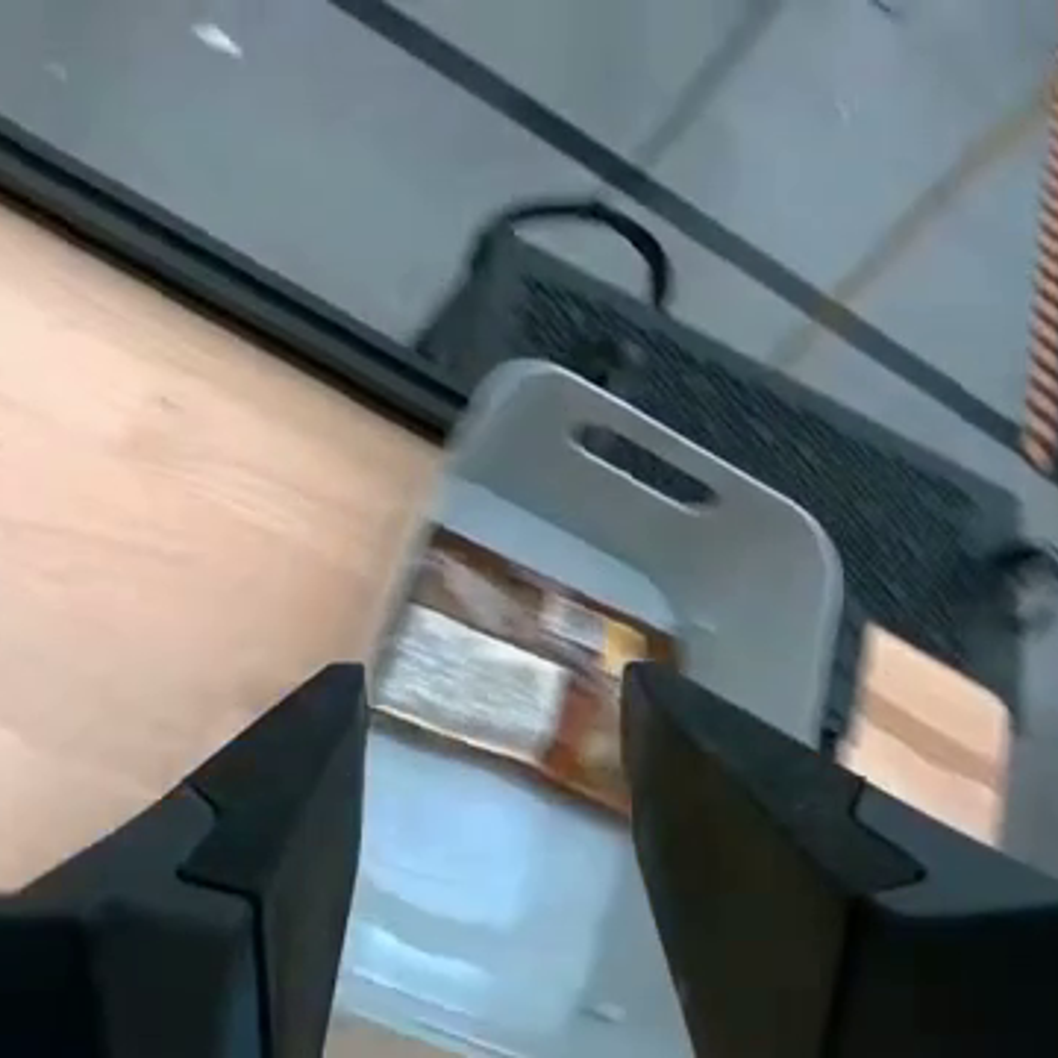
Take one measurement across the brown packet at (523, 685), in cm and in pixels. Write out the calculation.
Real span ≈ 6.9 cm
Edge pixels: (495, 753), (566, 585)
Apparent span = sqrt((566 - 495)^2 + (753 - 585)^2) = 182 px
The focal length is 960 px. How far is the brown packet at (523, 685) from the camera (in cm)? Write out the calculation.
Distance = focal length * real span / apparent span = 960 * 6.9 / 182 = 36.4 cm
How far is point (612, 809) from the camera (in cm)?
34.4
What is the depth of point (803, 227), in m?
1.774
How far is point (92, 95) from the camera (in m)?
1.282
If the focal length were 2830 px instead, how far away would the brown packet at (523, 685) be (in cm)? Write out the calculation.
Distance = focal length * real span / apparent span = 2830 * 6.9 / 182 = 107.3 cm
